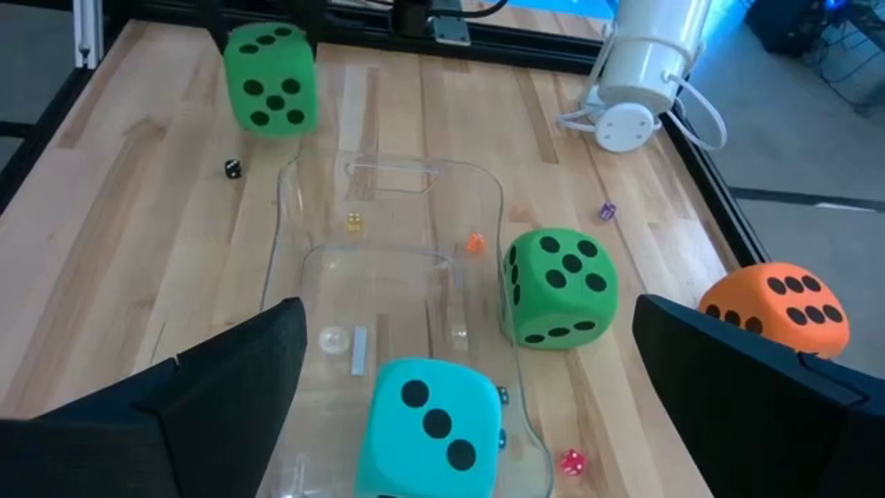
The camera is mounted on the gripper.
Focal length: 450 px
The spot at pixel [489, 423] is 8.3 cm above the work surface.
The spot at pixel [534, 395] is 0.0 cm above the work surface.
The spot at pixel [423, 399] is 8.3 cm above the work surface.
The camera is 34.9 cm above the work surface.
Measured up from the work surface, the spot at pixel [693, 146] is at 1.9 cm.
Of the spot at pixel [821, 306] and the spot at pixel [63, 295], the spot at pixel [821, 306] is higher.
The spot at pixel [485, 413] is 8.3 cm above the work surface.
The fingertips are 25.4 cm off the work surface.
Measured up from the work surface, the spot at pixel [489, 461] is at 8.2 cm.
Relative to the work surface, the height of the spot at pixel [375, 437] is 8.2 cm.
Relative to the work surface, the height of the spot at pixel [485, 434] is 8.3 cm.
